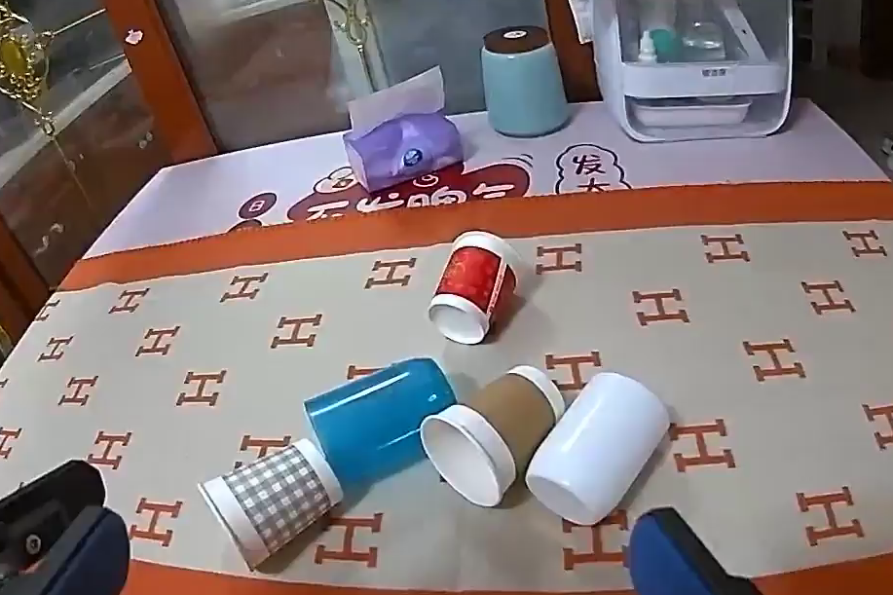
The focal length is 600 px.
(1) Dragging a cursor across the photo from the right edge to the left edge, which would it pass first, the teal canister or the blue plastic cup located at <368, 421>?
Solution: the teal canister
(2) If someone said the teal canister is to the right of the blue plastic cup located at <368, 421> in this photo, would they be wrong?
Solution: no
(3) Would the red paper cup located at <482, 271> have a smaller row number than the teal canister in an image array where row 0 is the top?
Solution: no
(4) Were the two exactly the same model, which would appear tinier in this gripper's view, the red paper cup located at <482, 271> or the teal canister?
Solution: the teal canister
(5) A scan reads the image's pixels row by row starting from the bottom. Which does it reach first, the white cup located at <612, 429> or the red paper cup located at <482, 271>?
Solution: the white cup
